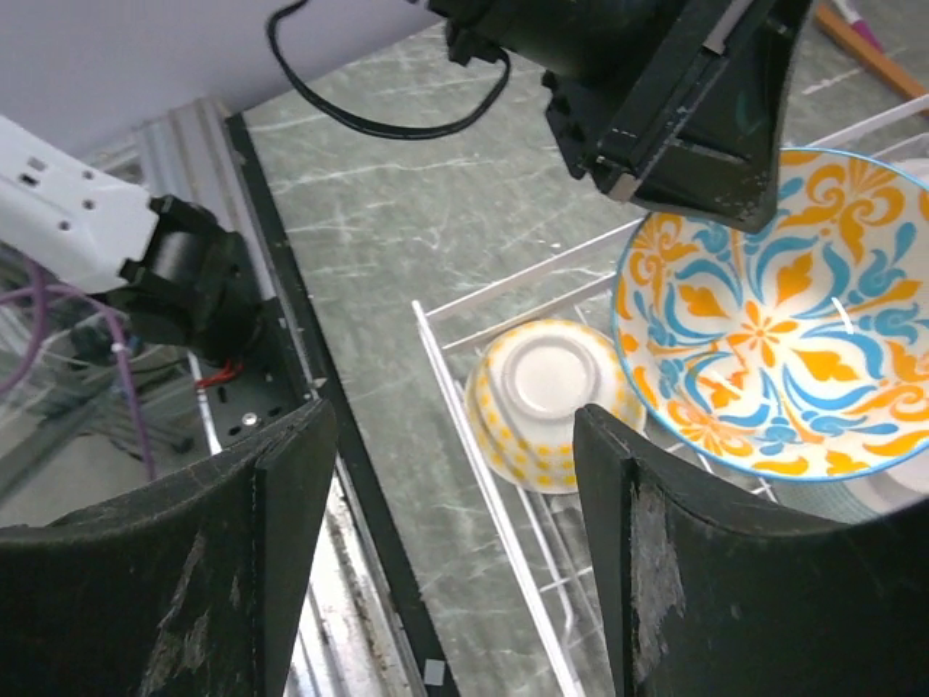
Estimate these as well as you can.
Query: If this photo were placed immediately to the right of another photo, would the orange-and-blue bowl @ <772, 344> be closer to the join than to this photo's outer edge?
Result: No
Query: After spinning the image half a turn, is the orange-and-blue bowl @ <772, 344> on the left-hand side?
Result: Yes
